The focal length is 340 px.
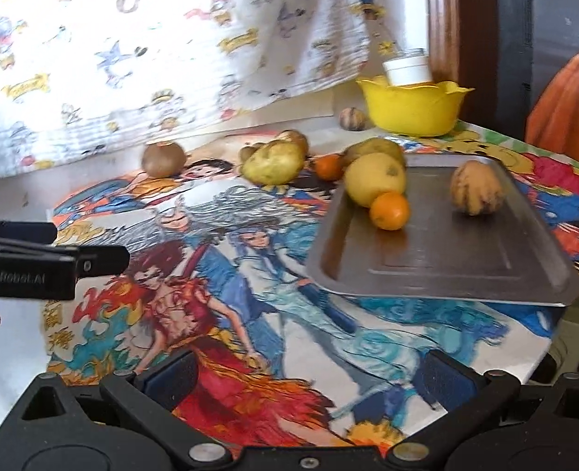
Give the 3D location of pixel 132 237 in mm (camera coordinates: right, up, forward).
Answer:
(-150, 1, 310)

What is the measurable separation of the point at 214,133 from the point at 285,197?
246 mm

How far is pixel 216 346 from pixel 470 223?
0.24 m

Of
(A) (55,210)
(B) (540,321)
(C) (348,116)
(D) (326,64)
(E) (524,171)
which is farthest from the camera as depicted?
(C) (348,116)

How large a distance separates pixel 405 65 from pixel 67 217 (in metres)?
0.57

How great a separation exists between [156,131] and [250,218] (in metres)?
0.23

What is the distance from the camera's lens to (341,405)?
0.15m

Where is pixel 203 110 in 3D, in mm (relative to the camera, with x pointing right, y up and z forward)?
(-128, 186, 482)

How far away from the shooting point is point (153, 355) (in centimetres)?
18.5

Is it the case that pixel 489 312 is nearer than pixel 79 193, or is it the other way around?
pixel 489 312

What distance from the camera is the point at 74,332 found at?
0.19 meters

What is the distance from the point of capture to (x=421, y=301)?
20.8 cm

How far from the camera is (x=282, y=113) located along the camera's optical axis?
59.4cm

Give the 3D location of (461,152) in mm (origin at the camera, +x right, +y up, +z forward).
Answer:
(284, 146, 522)

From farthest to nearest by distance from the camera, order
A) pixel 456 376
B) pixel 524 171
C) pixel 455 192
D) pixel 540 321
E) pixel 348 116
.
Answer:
pixel 348 116
pixel 524 171
pixel 455 192
pixel 540 321
pixel 456 376

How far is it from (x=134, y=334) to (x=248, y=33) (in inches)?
17.58

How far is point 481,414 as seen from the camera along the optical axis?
61 millimetres

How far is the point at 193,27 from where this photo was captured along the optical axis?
0.40 metres

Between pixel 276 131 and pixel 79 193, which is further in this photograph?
pixel 276 131

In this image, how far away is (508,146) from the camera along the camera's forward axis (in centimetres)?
53.6

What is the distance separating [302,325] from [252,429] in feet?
0.25

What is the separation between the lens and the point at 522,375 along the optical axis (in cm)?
14.1

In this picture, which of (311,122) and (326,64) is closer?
(326,64)
